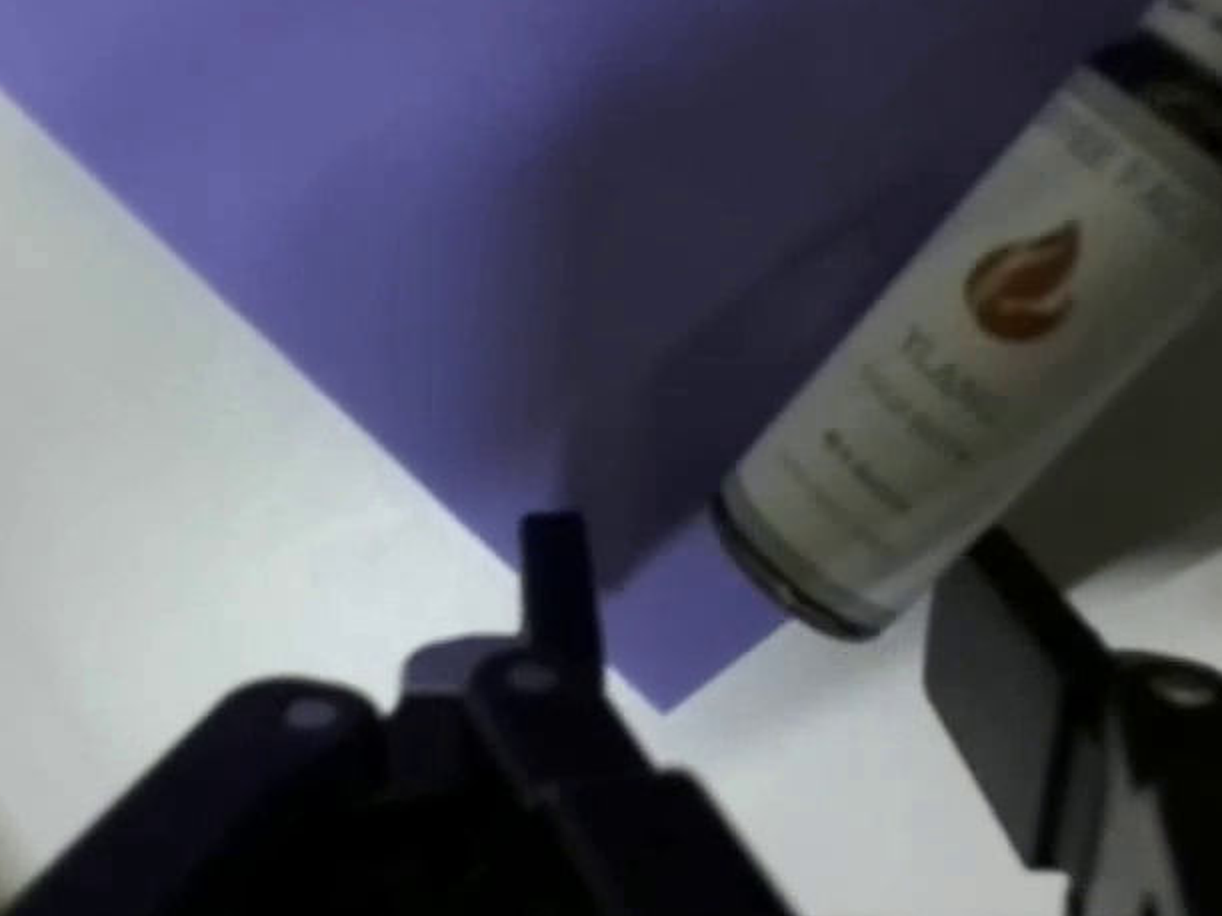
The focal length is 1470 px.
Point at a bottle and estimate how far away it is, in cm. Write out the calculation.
Pixel: (1141, 191)
Opposite edges: (972, 191), (1153, 354)
Size in pixels = sqrt((1153 - 972)**2 + (354 - 191)**2) = 244 px
Actual size ~ 2.3 cm
Depth = focal length * actual size / size in pixels = 1470 * 2.3 / 244 = 13.9 cm
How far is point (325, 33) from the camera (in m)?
0.166
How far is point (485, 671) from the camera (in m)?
0.127
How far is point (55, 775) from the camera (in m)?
0.212
